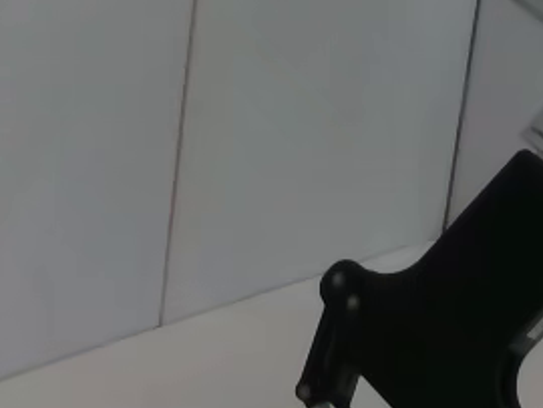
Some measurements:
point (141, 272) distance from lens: 77 centimetres.
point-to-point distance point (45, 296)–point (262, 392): 14 centimetres.
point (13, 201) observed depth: 66 centimetres.
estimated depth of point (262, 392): 72 centimetres.
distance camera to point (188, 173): 78 centimetres.
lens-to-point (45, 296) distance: 70 centimetres.
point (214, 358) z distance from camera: 76 centimetres.
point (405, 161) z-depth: 100 centimetres.
